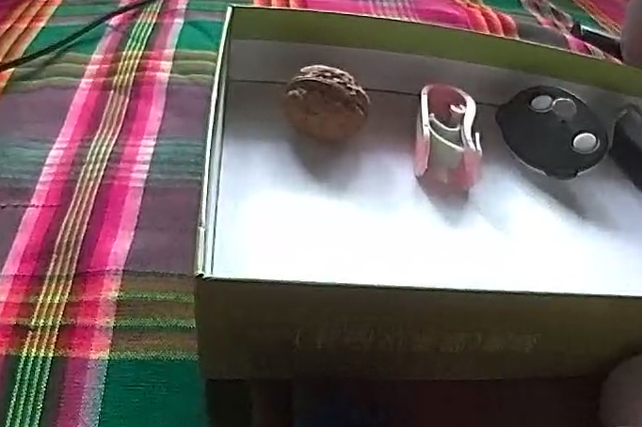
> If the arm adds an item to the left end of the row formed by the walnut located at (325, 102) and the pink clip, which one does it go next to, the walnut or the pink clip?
The walnut.
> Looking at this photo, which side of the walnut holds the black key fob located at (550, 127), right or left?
Right.
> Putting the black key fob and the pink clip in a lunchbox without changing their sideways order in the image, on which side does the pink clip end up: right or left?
Left.
